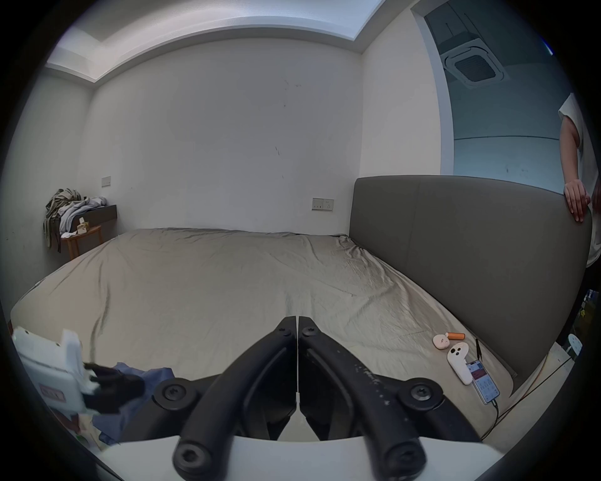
Prompt: The surface at (403, 378) vs the surface at (224, 223): is the first one nearer the camera? Return a boolean.
Response: true

Prompt: Where along the depth axis is the surface at (233, 350), counting from the camera? (Unit: cm)
Response: approx. 35.4 centimeters

Prompt: Any idea how far the surface at (162, 195) is from the surface at (352, 130)? (Unit: cm)
Response: approx. 170.0 centimeters

Prompt: Estimate the true distance between the surface at (403, 378) and the surface at (334, 335). (Unit: cm)
Response: approx. 22.1 centimeters

Prompt: How far is it from the surface at (233, 350) over to the surface at (224, 223)? (Unit: cm)
Response: approx. 115.9 centimeters

Prompt: What is the depth value of the surface at (162, 195)? (Unit: cm)
Response: approx. 118.0 centimeters

Prompt: I'd like the distance from the camera to the surface at (443, 331). (Unit: cm)
Response: approx. 40.7 centimeters

